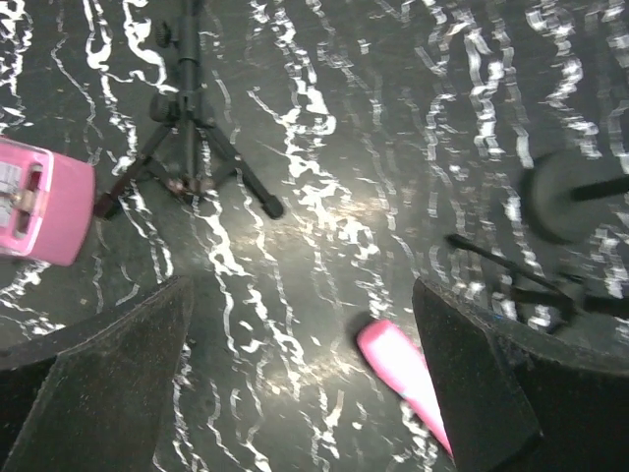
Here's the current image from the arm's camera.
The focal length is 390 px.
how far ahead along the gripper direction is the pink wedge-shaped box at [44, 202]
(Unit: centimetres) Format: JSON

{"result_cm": 11.7}

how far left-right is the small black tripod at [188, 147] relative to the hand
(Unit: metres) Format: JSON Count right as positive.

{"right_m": -0.096}

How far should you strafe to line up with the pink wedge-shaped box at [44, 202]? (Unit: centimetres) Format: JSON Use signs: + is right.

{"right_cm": -19.1}

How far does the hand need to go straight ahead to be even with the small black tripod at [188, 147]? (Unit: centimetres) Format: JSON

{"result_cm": 17.8}

